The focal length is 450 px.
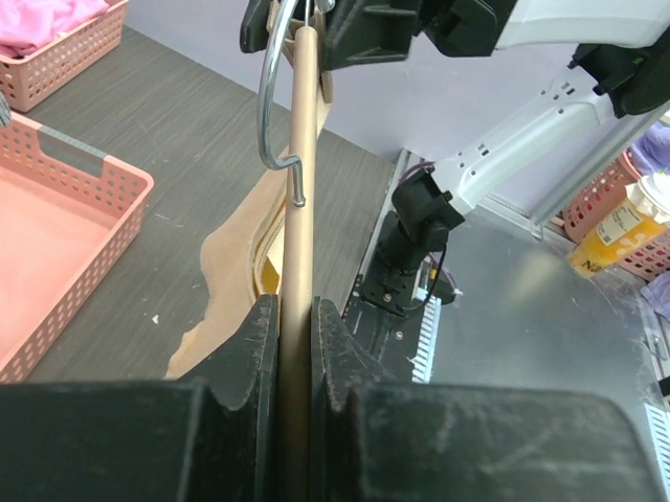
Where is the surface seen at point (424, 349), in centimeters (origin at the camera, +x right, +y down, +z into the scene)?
(11.6, 12.9, 60.0)

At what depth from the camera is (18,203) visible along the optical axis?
1.628 feet

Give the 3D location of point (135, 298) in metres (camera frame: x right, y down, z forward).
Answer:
(-0.223, 0.053, 0.487)

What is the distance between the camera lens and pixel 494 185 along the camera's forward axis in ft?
1.865

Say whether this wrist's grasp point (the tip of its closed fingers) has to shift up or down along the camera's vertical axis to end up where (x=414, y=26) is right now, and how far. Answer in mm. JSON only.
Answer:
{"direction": "up", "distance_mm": 146}

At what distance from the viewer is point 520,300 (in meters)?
0.751

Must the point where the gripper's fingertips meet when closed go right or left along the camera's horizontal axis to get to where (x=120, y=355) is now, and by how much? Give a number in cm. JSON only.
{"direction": "left", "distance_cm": 20.2}

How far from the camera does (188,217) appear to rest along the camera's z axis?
59.2 cm

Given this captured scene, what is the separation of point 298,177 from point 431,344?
0.502 m

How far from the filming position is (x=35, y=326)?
0.346 meters

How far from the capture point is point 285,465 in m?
0.098

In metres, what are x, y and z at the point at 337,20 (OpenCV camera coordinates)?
(0.001, -0.104, 0.204)

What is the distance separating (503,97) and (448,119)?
0.317 ft

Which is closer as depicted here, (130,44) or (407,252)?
(407,252)

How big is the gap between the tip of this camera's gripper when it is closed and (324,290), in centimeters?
45.6

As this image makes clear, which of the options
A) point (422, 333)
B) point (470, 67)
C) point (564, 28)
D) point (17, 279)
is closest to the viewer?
point (564, 28)

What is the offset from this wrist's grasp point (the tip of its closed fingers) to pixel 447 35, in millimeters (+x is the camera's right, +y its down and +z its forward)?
(99, -182, 200)

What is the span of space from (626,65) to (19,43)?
2.349ft

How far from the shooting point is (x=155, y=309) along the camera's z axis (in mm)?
488

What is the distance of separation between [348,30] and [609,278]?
2.842ft

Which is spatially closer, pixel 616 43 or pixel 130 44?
pixel 616 43

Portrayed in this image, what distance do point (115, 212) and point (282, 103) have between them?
0.441 meters

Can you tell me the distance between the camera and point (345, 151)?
840 mm

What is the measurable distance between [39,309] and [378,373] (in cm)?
46.7

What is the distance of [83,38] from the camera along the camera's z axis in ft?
2.129

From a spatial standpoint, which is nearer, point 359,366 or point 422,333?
point 359,366

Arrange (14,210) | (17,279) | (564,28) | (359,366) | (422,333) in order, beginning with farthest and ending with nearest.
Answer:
(422,333) > (14,210) > (17,279) > (564,28) > (359,366)
